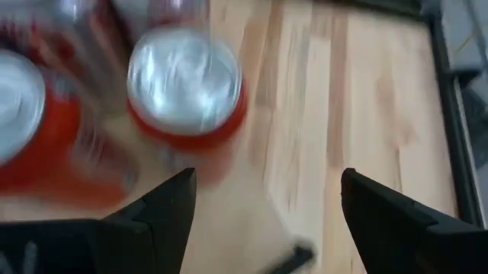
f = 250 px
<question>Which way should the gripper drift, right or left, to bump into the silver pull-tab lid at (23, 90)?</question>
<answer>Left</answer>
<question>From the point of view of a person staring straight into this camera, is the silver pull-tab lid toward their right or left?</question>
<answer>Right</answer>
